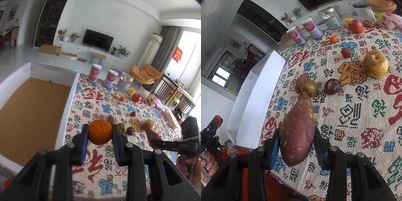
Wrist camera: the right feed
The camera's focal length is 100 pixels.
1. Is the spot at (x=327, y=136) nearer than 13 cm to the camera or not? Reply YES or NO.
NO
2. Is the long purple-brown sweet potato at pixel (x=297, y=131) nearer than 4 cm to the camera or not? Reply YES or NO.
NO
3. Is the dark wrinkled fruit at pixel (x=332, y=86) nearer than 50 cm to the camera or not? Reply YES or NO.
YES
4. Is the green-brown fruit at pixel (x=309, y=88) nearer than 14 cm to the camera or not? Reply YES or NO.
NO
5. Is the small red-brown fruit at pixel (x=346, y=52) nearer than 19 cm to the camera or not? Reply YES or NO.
NO
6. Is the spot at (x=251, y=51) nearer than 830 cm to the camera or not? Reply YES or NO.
YES
